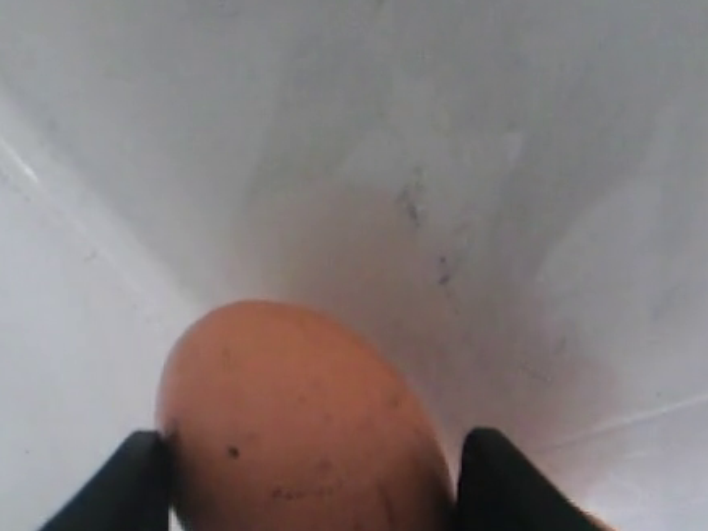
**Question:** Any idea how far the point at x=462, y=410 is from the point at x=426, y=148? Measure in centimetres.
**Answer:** 5.5 cm

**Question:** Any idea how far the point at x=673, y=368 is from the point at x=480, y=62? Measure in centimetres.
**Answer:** 6.4 cm

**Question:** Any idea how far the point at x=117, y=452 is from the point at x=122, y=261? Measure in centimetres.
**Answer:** 4.4 cm

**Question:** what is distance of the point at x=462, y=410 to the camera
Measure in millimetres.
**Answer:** 151 mm

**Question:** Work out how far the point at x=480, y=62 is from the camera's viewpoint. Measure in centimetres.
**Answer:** 11.3 cm

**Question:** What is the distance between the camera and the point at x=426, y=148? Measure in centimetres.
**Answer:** 12.1 cm

